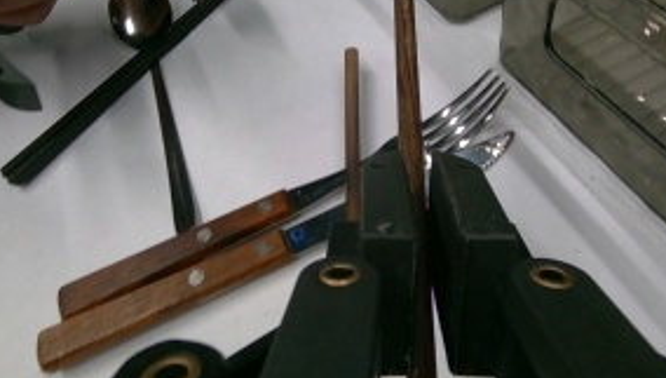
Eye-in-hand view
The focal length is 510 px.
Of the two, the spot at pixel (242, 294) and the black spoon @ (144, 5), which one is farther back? the black spoon @ (144, 5)
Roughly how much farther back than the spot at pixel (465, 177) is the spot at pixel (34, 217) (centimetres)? 15.8 centimetres
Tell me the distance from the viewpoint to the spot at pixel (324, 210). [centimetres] 21.6 centimetres
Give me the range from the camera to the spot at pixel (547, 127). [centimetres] 21.9 centimetres
